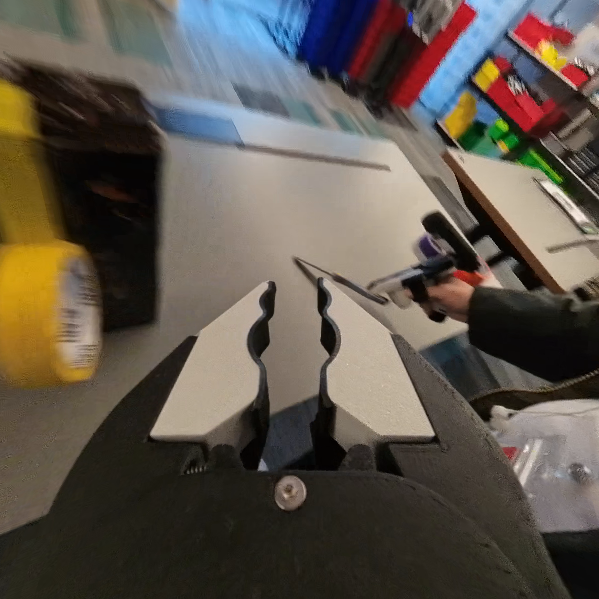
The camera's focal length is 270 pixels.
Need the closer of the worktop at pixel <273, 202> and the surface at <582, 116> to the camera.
The worktop at pixel <273, 202>.
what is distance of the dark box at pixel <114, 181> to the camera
173 mm.
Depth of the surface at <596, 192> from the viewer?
2986 mm.
